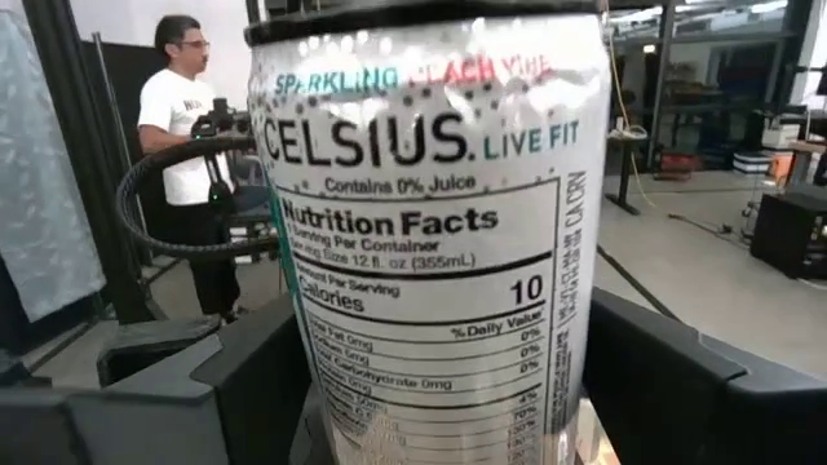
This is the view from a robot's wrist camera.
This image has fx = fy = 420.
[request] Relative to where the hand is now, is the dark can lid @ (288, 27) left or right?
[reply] left
